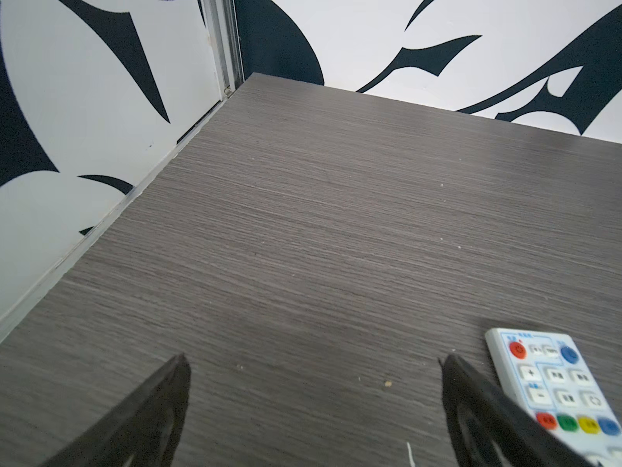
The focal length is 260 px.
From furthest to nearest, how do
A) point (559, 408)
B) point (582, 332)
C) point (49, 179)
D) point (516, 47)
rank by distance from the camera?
point (516, 47) > point (49, 179) > point (582, 332) > point (559, 408)

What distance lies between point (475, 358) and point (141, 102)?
39.5cm

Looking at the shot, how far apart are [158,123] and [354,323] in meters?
0.330

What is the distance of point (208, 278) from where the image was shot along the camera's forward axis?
7.70 inches

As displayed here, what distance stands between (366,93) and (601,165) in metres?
0.309

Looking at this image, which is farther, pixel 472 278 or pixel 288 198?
pixel 288 198

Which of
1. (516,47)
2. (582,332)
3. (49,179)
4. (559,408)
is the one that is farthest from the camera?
(516,47)

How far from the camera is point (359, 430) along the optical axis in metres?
0.145

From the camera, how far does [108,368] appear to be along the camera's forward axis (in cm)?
15.9

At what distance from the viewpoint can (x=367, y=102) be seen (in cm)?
36.9

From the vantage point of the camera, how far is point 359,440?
5.63 inches

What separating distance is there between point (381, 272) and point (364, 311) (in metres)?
0.035

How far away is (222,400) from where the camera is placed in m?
0.151

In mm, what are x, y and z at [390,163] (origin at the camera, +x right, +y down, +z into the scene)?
(89, -74, 290)

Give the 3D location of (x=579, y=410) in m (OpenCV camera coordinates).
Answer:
(0.141, 0.087, 0.139)

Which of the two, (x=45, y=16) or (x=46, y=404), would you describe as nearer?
(x=46, y=404)

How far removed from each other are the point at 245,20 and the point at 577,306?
501 mm

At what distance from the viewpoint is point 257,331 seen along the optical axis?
17.4 centimetres

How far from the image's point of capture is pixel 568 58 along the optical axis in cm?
32.0

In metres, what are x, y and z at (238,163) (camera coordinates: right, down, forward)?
(-0.077, -0.071, 0.278)

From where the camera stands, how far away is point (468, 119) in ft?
1.166

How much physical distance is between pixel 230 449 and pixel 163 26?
39.8 centimetres

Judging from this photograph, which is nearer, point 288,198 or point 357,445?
point 357,445
